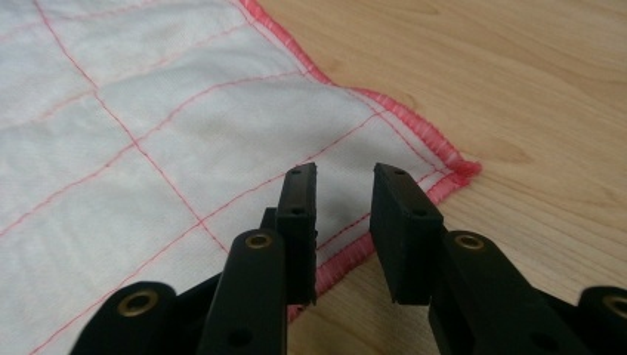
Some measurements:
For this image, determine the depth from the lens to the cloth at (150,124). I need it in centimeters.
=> The camera is 14.1cm from the cloth at (150,124).
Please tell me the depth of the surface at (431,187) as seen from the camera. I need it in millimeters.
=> It's 126mm away.
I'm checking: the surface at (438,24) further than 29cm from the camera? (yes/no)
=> No
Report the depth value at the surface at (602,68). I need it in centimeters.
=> I'd estimate 15.2cm.
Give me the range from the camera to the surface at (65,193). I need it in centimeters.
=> Looks like 12.8cm.
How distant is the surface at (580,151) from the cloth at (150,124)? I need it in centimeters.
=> approx 18.4cm
